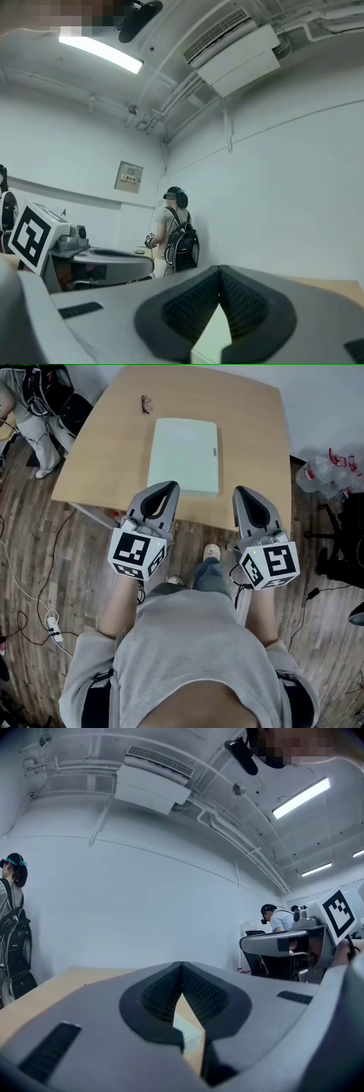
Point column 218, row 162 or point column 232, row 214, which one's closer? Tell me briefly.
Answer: Closer: point column 232, row 214
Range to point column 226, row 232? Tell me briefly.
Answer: Maybe 4.3 feet.
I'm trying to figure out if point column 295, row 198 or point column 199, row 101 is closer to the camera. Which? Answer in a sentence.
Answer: That would be point column 295, row 198.
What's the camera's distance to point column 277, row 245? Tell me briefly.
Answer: 2.7 feet, roughly.
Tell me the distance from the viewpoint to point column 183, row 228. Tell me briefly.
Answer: Around 3.9 feet.
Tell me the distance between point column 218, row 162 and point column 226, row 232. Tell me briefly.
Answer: Close to 3.0 feet.
